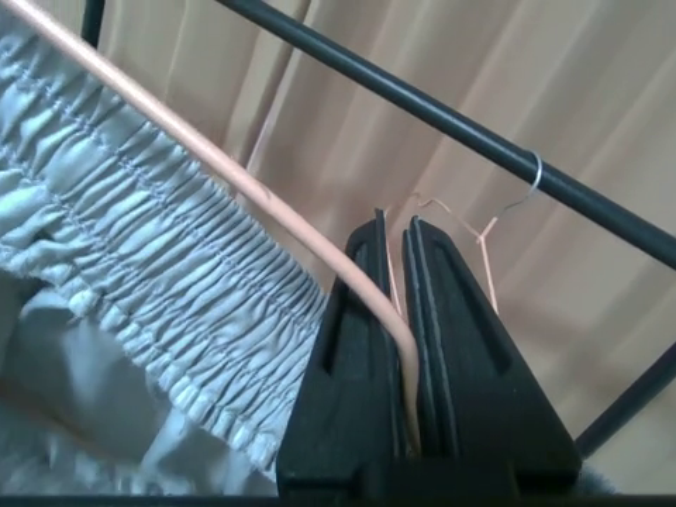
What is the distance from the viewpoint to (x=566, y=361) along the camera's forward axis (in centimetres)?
68.3

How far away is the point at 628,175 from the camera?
0.552 m

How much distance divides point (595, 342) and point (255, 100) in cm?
62.9

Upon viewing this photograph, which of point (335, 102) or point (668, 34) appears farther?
point (335, 102)

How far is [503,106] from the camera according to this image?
578 millimetres

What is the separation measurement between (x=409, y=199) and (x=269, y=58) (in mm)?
290

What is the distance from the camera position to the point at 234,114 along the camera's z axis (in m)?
0.732

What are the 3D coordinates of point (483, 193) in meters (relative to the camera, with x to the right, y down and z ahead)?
(0.209, -0.086, 0.640)

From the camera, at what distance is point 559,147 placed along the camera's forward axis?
1.873 feet

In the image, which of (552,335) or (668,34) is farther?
(552,335)

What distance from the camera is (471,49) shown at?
564 millimetres

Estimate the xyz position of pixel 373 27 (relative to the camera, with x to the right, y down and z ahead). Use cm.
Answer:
(4.9, -30.4, 60.8)

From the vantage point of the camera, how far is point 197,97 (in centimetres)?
73.3

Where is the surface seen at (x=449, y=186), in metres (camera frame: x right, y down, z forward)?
(0.164, -0.098, 0.658)

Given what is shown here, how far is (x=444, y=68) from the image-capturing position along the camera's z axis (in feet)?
1.924

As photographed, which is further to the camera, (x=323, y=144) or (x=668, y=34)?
(x=323, y=144)

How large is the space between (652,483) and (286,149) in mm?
810

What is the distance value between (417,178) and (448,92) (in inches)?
5.06

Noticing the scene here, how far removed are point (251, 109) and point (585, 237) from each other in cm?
52.5

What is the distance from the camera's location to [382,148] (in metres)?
0.662
